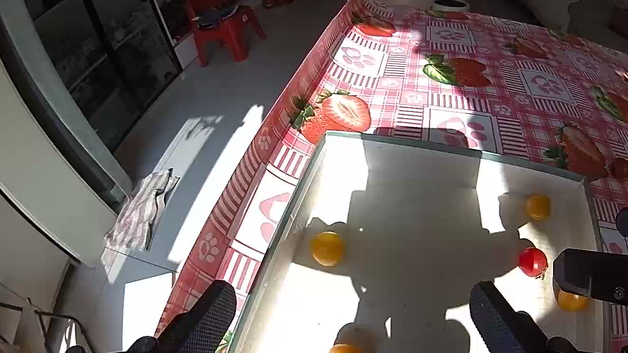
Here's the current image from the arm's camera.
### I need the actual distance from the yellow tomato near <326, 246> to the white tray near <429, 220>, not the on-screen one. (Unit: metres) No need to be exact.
0.07 metres

